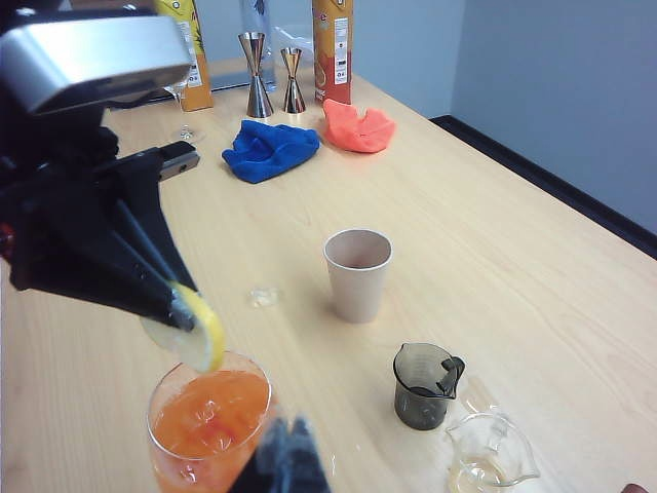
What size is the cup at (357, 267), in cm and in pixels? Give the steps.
True size ≈ 10.9 cm
Edges: (357, 229), (357, 323)
Apparent size = 323 - 229 = 94 px
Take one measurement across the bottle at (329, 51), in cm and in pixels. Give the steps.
True size ≈ 7.9 cm
Edges: (314, 51), (351, 51)
Apparent size = 351 - 314 = 37 px
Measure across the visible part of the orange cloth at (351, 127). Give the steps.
True size ≈ 13.0 cm
Edges: (326, 122), (391, 135)
Apparent size = √((391 - 326)² + (135 - 122)²) = 66 px
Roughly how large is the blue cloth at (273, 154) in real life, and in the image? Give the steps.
True size ≈ 14.6 cm
Edges: (231, 148), (307, 159)
Apparent size = √((307 - 231)² + (159 - 148)²) = 77 px
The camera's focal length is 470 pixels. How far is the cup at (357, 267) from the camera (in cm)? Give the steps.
Depth = focal length × true size / apparent size = 470 × 10.9 / 94 = 54.5 cm
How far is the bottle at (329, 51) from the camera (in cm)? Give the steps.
Depth = focal length × true size / apparent size = 470 × 7.9 / 37 = 100.4 cm
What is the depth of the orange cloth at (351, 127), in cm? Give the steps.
Depth = focal length × true size / apparent size = 470 × 13.0 / 66 = 92.6 cm
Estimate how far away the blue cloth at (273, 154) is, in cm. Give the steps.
Depth = focal length × true size / apparent size = 470 × 14.6 / 77 = 89.1 cm
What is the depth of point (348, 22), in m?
0.96
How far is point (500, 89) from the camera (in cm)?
238.0
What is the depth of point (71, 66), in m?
0.15
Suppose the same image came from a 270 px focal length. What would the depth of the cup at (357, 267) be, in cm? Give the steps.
Depth = focal length × true size / apparent size = 270 × 10.9 / 94 = 31.3 cm
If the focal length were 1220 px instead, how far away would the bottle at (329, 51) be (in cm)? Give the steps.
Depth = focal length × true size / apparent size = 1220 × 7.9 / 37 = 260.5 cm
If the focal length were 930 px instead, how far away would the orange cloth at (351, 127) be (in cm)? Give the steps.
Depth = focal length × true size / apparent size = 930 × 13.0 / 66 = 183.2 cm
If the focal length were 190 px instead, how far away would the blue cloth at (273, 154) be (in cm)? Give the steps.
Depth = focal length × true size / apparent size = 190 × 14.6 / 77 = 36.0 cm
